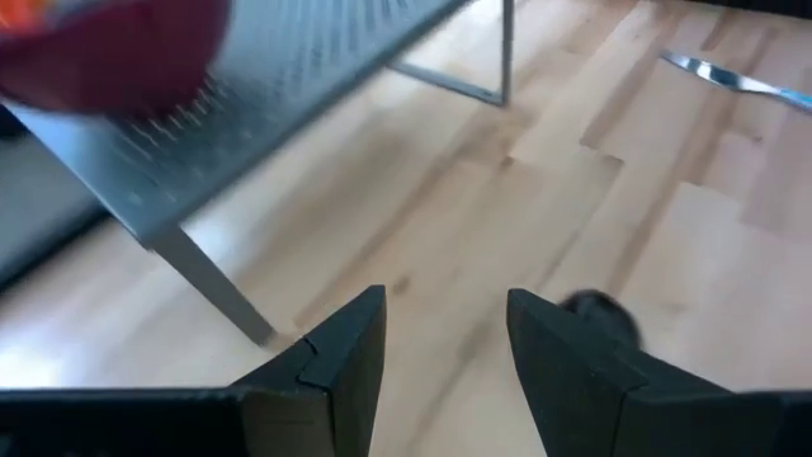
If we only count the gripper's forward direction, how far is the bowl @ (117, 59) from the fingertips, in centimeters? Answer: 8.7 cm.
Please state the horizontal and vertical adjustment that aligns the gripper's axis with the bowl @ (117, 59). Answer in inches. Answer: 5.2 in to the left / 2.6 in up.
